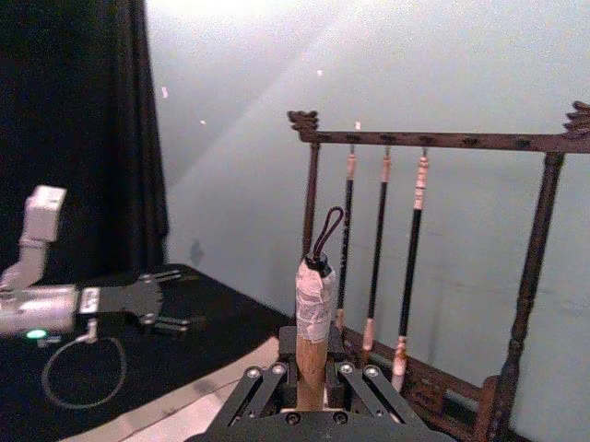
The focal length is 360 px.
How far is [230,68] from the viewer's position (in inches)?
29.20

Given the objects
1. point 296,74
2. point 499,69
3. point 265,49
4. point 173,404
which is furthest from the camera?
point 265,49

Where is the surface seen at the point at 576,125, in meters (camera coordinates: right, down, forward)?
(0.212, -0.072, 0.269)

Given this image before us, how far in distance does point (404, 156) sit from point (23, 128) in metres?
0.861

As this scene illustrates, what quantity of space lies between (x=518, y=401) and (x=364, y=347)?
0.675ft

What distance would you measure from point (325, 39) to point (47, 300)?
0.524 meters

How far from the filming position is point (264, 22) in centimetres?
65.6

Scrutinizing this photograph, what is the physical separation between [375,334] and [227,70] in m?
0.588

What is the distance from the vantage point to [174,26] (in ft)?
2.858

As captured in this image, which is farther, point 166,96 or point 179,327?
point 166,96

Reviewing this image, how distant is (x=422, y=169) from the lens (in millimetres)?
346

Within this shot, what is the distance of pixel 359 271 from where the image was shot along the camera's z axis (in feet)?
1.911

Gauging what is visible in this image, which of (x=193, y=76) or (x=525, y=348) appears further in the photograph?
(x=193, y=76)

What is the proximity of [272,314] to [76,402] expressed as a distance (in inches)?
13.80

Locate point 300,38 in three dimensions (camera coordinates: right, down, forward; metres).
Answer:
(0.012, -0.306, 0.602)

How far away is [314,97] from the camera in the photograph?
23.50 inches

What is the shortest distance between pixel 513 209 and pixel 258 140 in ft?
1.517

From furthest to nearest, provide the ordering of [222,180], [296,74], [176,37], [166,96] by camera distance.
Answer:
[166,96]
[176,37]
[222,180]
[296,74]

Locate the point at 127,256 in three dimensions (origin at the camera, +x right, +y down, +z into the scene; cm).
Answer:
(-46.8, 10.0, 102.5)

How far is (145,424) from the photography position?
425 mm

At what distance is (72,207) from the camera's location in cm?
93.0

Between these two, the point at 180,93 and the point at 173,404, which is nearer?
the point at 173,404

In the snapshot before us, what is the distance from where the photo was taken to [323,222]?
618 millimetres
